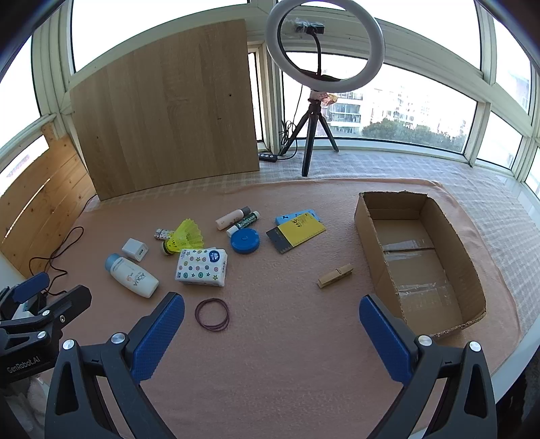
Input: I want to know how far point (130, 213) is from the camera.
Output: approx. 43.0 centimetres
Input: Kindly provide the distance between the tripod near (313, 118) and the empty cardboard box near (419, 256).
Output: approx. 36.6 centimetres
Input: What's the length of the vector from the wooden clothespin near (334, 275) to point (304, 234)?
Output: approx. 8.9 centimetres
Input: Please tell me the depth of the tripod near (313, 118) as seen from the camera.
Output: approx. 42.1 centimetres
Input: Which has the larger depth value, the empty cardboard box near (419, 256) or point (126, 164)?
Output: point (126, 164)
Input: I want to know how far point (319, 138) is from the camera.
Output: approx. 58.0 centimetres
